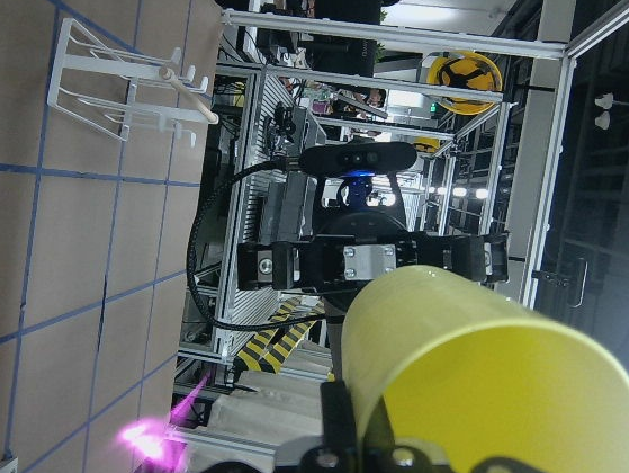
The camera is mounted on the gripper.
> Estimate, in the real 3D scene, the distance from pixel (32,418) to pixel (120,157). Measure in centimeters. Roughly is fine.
47 centimeters
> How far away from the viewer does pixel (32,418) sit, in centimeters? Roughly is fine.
83 centimeters
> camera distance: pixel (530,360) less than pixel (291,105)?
yes
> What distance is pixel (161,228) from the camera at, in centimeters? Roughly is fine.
122 centimeters
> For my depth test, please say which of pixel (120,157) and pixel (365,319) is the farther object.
pixel (120,157)
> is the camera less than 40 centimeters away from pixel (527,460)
yes
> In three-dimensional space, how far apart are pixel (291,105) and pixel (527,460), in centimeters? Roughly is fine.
251 centimeters
